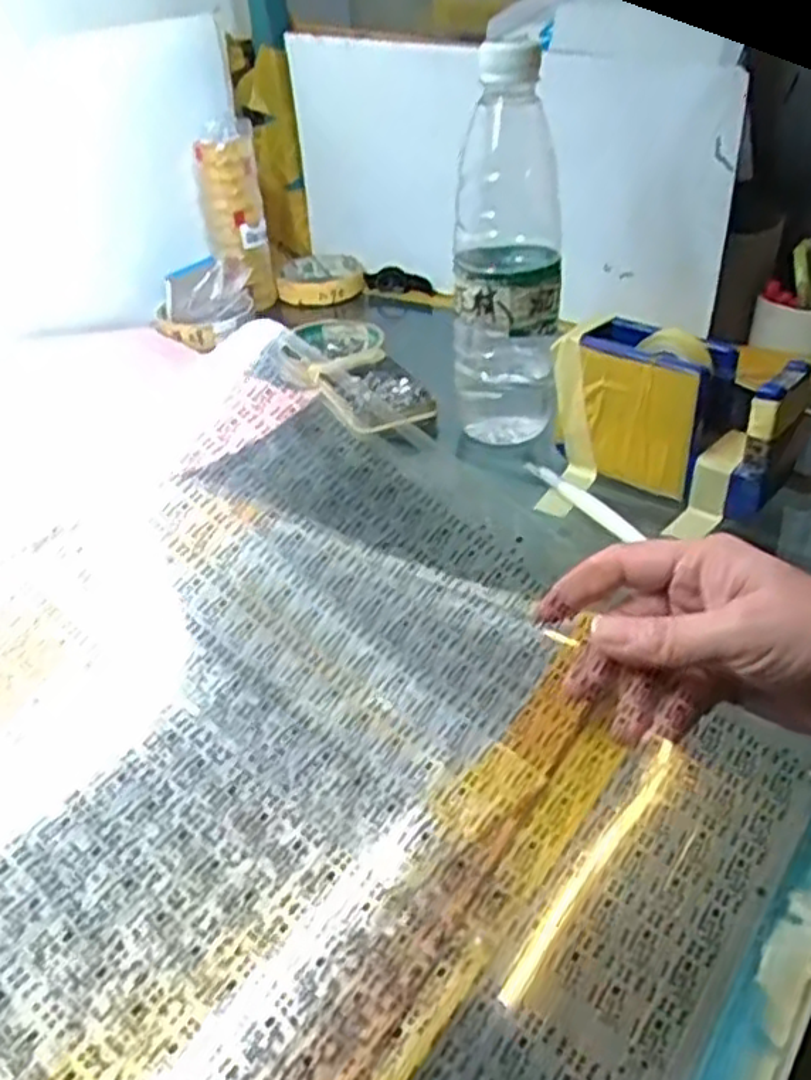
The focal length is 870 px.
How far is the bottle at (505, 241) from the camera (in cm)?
51.9
